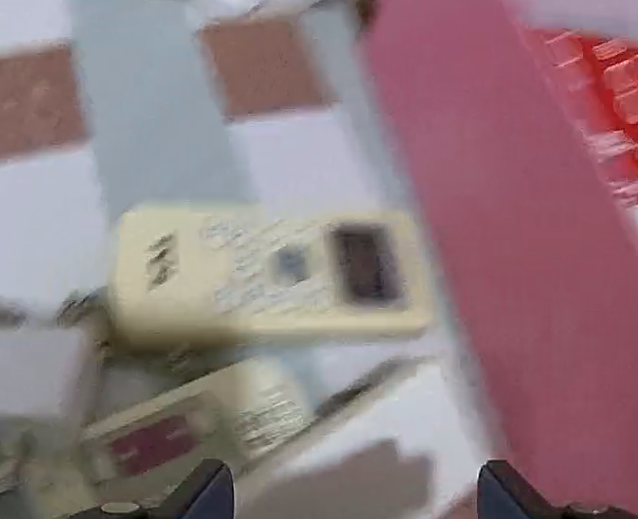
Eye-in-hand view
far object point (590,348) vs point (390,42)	point (390,42)
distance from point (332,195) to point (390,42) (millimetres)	85
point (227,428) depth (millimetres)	234
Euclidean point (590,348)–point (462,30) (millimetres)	136
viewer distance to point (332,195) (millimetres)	316
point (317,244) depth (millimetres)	279
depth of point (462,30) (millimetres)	272
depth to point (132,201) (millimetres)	291
